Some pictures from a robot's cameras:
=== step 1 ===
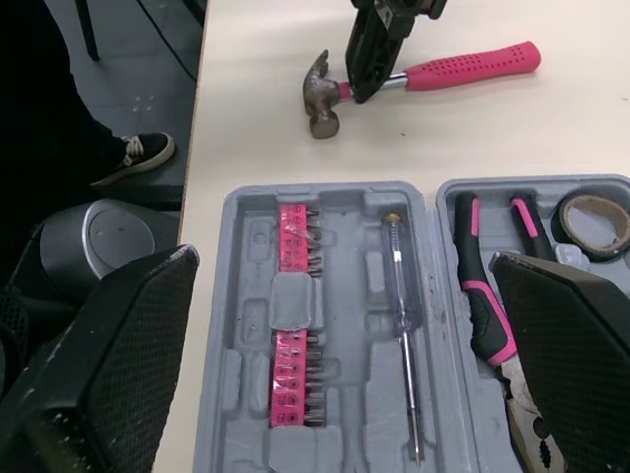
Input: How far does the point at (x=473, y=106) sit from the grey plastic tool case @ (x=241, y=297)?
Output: 213 mm
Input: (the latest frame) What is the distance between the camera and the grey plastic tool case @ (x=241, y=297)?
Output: 249 mm
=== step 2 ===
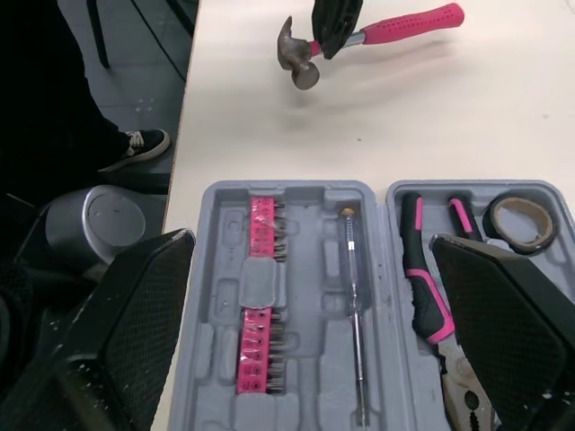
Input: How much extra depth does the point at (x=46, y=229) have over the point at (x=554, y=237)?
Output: 78 mm
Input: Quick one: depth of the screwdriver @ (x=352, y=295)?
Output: 213 mm
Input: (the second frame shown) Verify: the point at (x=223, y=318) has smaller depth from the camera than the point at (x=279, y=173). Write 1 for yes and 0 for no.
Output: 1
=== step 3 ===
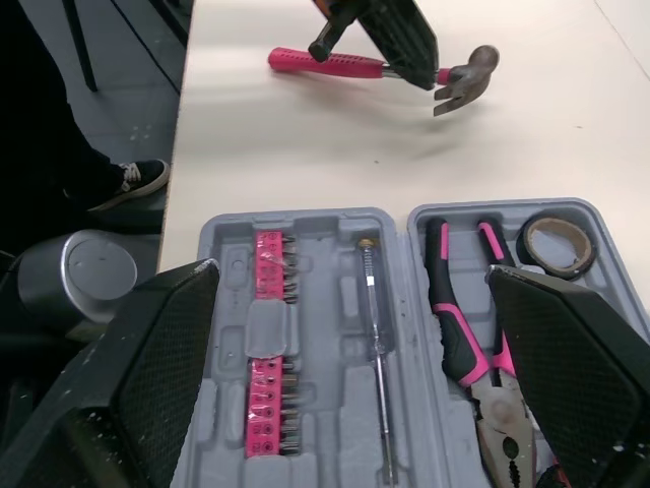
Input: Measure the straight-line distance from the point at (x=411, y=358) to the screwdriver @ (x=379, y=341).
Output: 20 mm
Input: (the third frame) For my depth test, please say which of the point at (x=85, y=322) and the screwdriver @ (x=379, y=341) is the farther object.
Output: The point at (x=85, y=322)
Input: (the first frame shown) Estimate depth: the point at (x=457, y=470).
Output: 190 mm
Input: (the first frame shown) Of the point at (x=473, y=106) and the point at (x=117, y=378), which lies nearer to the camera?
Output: The point at (x=117, y=378)
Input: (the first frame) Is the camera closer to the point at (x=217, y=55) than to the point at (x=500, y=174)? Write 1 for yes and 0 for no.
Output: 0
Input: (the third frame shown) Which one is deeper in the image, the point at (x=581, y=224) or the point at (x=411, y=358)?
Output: The point at (x=581, y=224)
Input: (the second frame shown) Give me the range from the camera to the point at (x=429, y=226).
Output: 244 mm
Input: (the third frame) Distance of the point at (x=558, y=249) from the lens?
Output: 240 mm
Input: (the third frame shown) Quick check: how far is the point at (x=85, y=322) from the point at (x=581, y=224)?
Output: 359 mm
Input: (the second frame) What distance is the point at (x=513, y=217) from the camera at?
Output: 238 mm
